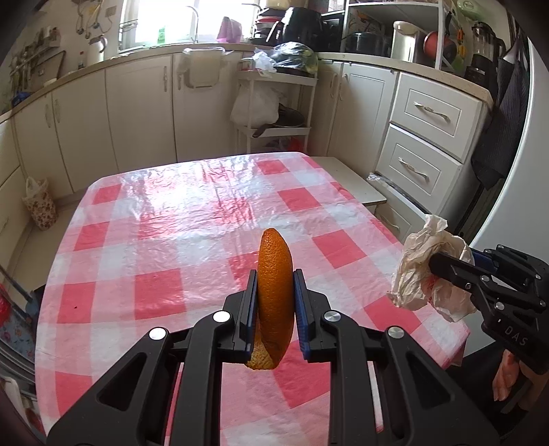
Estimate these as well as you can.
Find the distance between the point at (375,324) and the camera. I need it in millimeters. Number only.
176
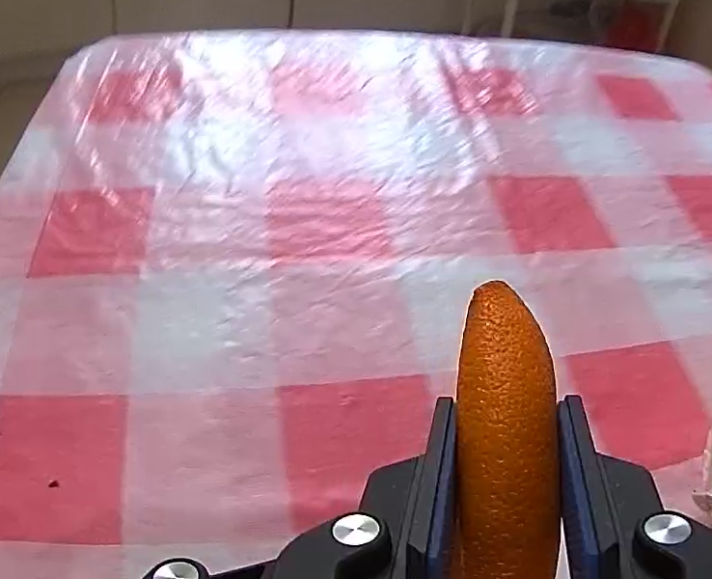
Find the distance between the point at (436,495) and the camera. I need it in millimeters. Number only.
90
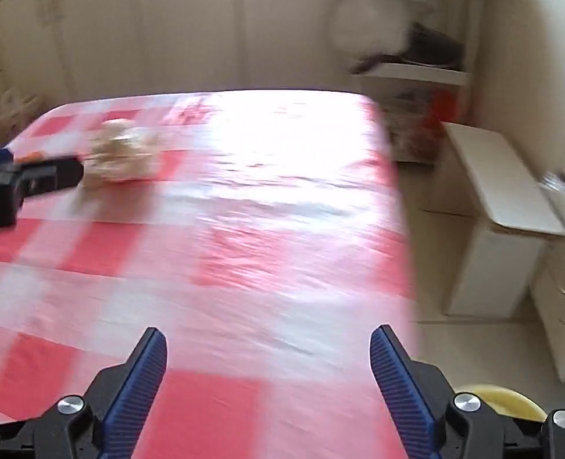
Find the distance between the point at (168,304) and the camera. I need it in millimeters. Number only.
201
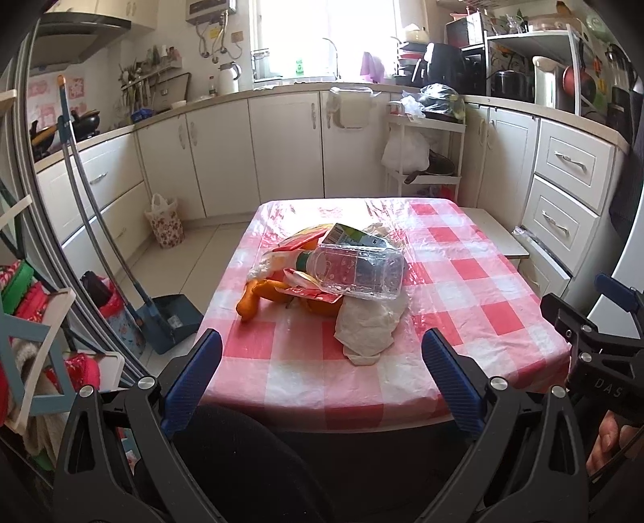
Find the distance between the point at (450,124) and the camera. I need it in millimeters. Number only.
900
